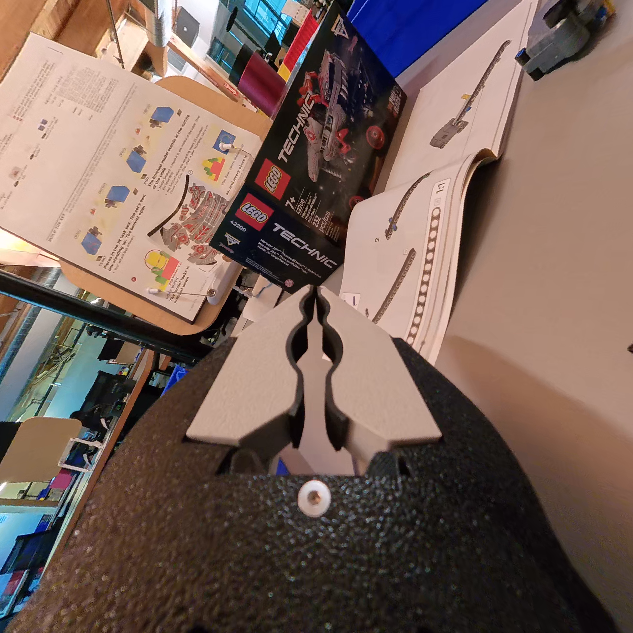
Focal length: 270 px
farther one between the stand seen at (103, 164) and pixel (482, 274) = stand seen at (103, 164)
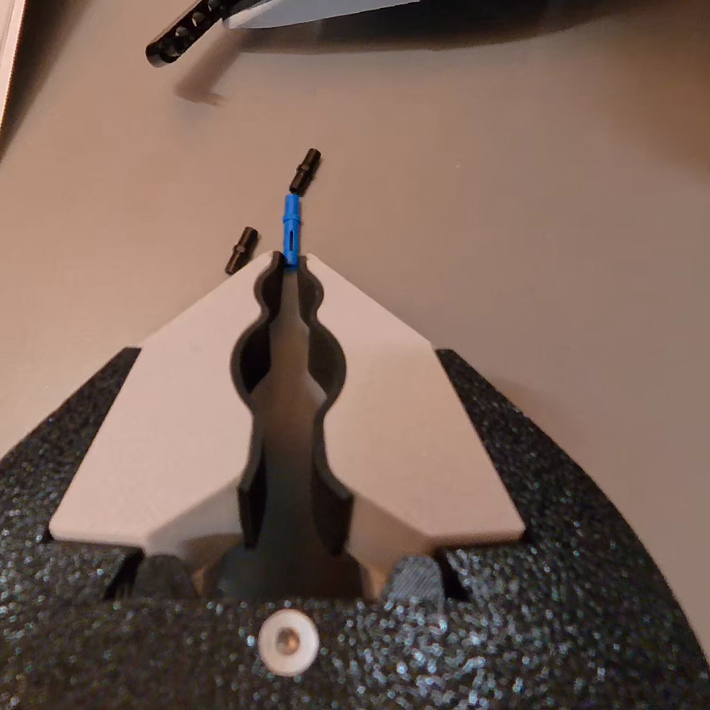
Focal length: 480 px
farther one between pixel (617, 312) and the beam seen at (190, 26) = pixel (617, 312)
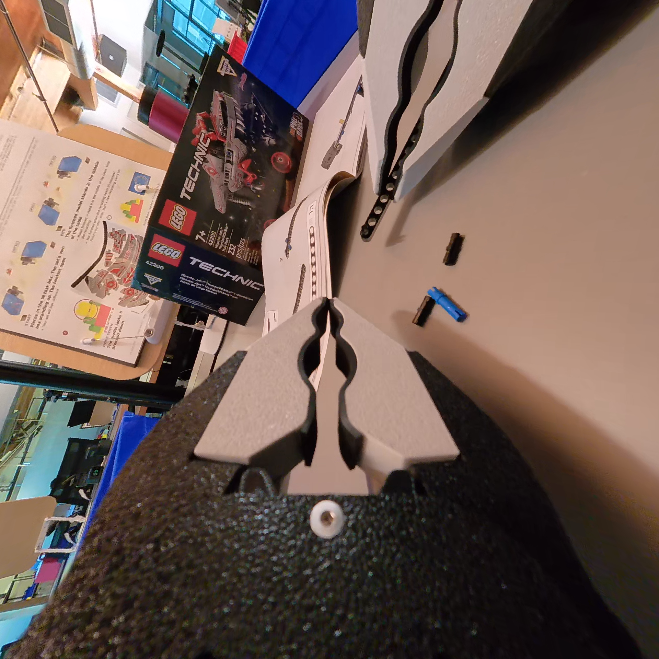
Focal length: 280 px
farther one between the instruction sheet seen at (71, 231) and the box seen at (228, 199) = instruction sheet
